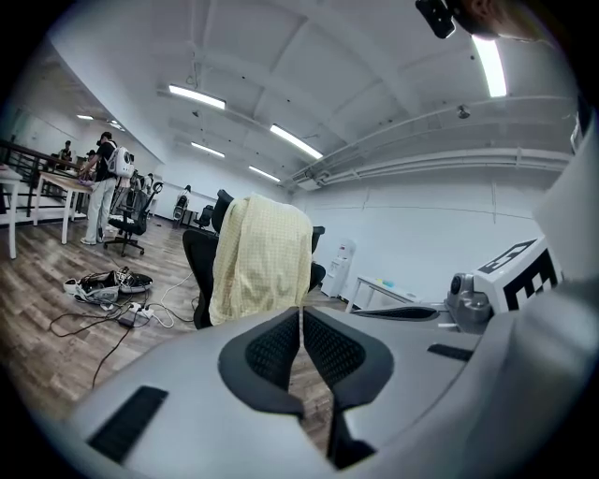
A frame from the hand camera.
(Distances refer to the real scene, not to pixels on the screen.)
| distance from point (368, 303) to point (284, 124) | 4.31 m |
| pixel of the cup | not in view |
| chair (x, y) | (198, 263) |
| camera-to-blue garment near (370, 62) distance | not in view |
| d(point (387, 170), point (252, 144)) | 4.01 m |
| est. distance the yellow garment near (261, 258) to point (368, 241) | 2.89 m |
